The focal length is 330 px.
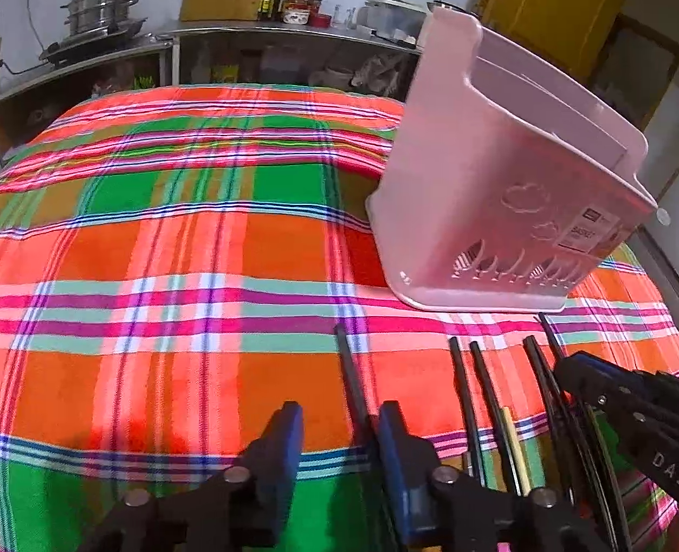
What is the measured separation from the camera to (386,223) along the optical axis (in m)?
0.193

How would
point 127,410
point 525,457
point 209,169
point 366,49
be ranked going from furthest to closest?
1. point 366,49
2. point 209,169
3. point 525,457
4. point 127,410

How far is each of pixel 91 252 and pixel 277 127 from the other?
17.9 centimetres

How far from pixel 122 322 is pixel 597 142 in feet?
0.902

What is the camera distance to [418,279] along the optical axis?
168mm

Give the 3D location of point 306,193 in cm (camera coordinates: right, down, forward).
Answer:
(-2.0, -5.2, 20.4)

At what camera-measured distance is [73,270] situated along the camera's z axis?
5.43 inches

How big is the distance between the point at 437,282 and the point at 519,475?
0.346 ft

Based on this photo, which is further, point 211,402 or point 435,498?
point 211,402

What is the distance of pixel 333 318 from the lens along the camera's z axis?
153 millimetres

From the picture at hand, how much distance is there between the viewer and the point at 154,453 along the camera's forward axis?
96mm

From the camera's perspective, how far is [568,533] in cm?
4.4

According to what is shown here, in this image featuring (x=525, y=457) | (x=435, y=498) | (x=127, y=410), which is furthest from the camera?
(x=525, y=457)

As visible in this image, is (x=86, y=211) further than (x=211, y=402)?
Yes

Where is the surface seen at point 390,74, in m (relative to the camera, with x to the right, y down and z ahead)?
(0.234, -0.972, 1.371)

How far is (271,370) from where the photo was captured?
0.130 meters

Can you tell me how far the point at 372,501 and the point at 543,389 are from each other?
0.375ft

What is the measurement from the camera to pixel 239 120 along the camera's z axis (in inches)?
10.66

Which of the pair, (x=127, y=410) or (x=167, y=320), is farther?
(x=167, y=320)

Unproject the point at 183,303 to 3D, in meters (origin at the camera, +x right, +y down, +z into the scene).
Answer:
(-0.071, 0.011, 0.140)

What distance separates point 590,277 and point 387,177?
21.4 centimetres

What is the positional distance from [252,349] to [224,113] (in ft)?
0.873

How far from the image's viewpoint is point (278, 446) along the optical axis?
0.282 feet
